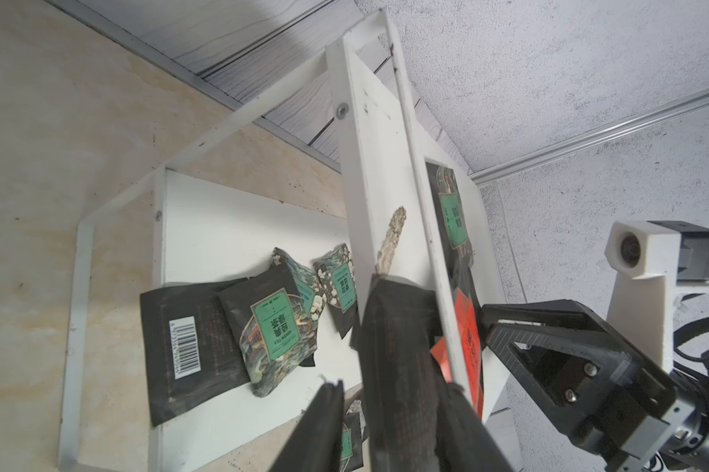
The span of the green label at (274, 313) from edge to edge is 31 mm.
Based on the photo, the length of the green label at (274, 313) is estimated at 48 mm.
